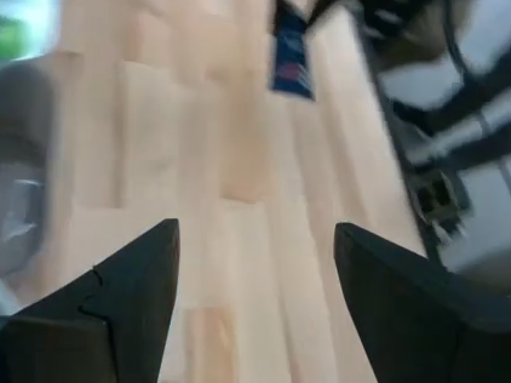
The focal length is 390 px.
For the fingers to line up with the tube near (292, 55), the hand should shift 53 millimeters to the right.
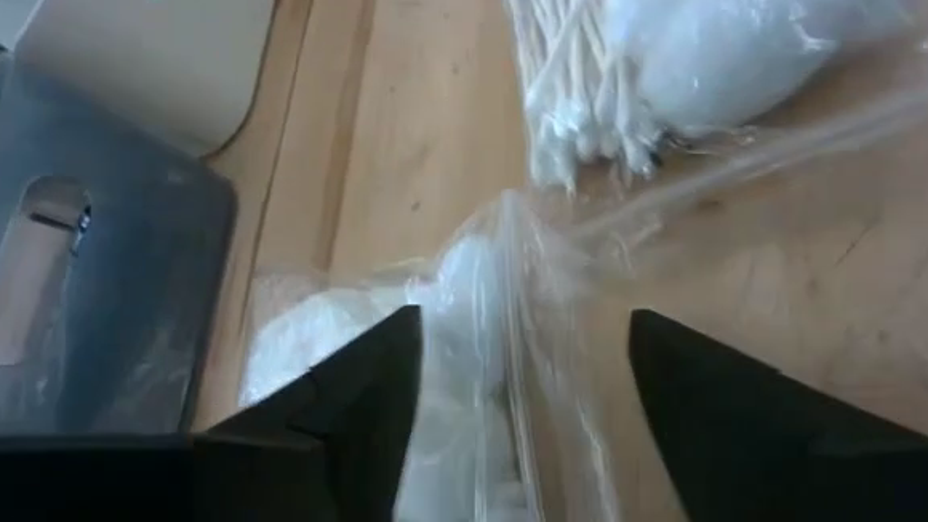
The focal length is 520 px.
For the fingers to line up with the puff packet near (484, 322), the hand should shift 9 millimeters to the left.
